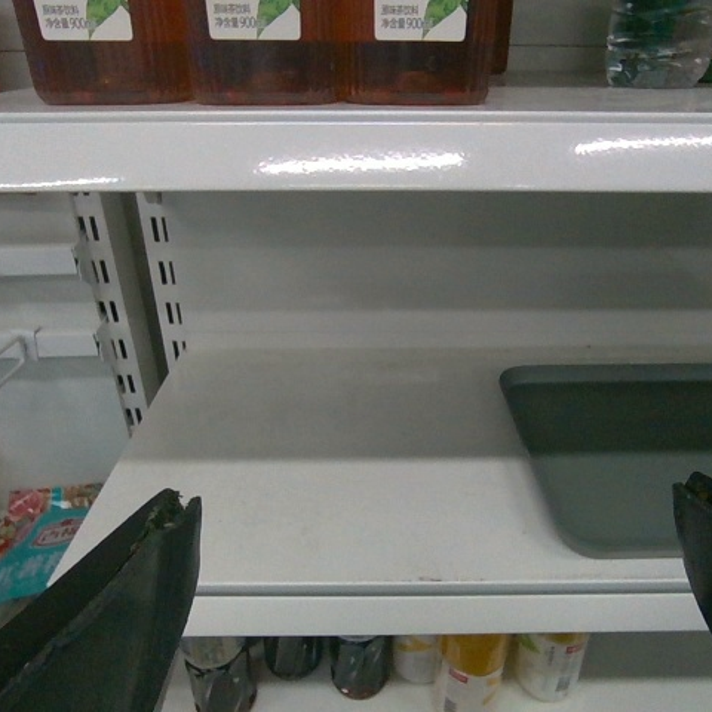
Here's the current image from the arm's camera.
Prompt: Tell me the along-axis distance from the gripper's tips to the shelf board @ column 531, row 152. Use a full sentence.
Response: Along where the gripper points, the separation between its tips and the shelf board @ column 531, row 152 is 17.5 centimeters.

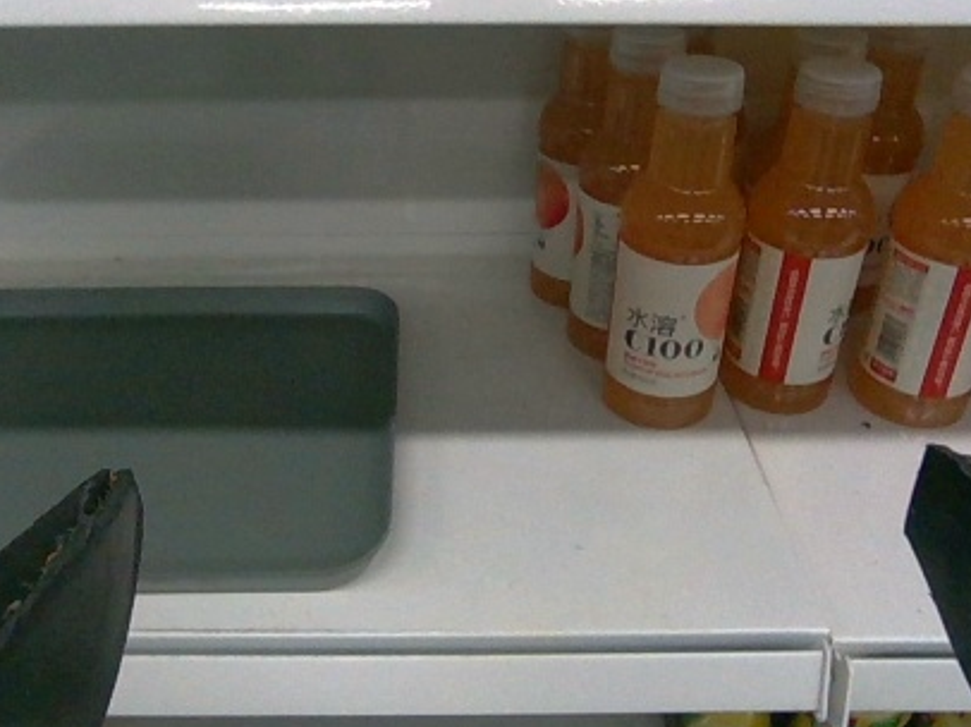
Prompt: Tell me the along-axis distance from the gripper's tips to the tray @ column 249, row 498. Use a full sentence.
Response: Along where the gripper points, the separation between its tips and the tray @ column 249, row 498 is 27.1 centimeters.

